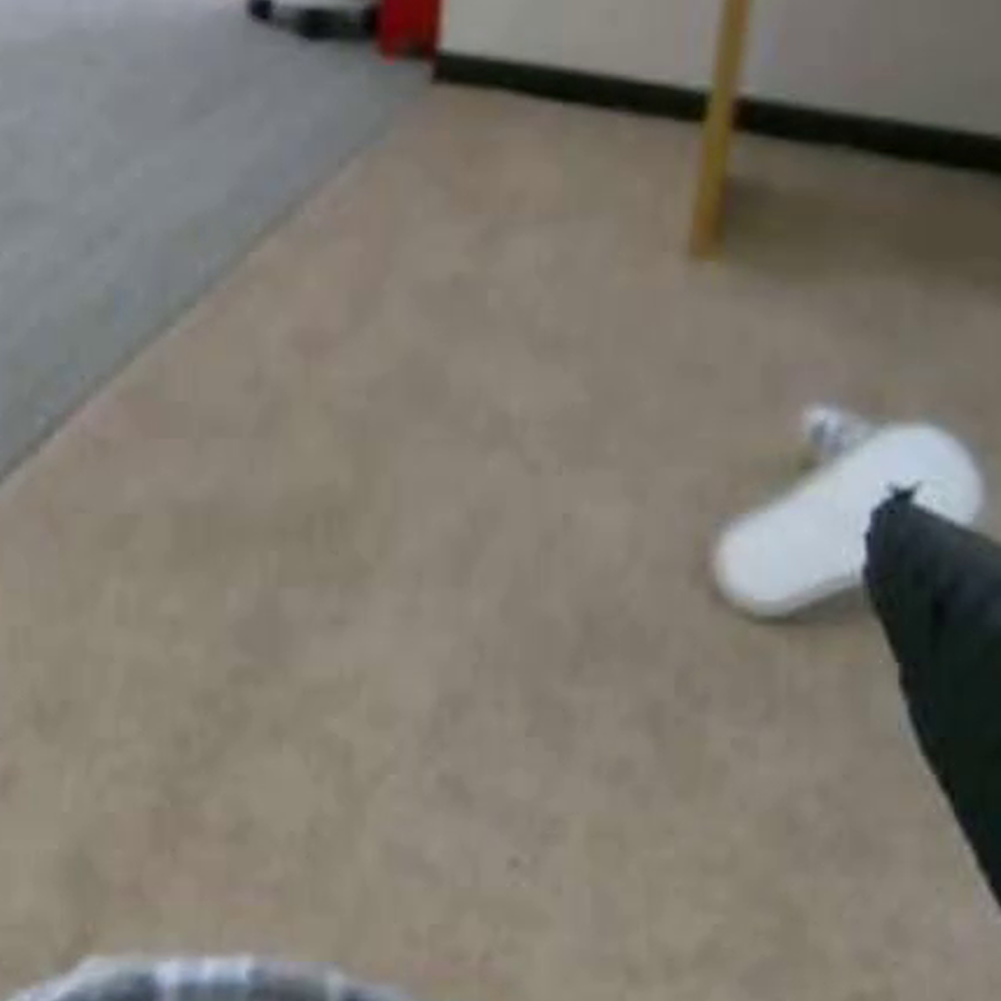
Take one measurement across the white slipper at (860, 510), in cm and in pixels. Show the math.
Real size ≈ 24.0 cm
Edge pixels: (720, 588), (967, 452)
Size in the image = √((967 − 720)² + (588 − 452)²) = 282 px
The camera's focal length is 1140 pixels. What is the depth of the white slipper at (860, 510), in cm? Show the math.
Depth = focal length × real size ÷ size in the image = 1140 × 24.0 ÷ 282 = 97.0 cm
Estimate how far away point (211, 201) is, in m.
1.63
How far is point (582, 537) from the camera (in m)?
1.00
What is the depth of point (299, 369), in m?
1.23
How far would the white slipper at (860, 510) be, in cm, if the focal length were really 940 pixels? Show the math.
Depth = focal length × real size ÷ size in the image = 940 × 24.0 ÷ 282 = 80.0 cm
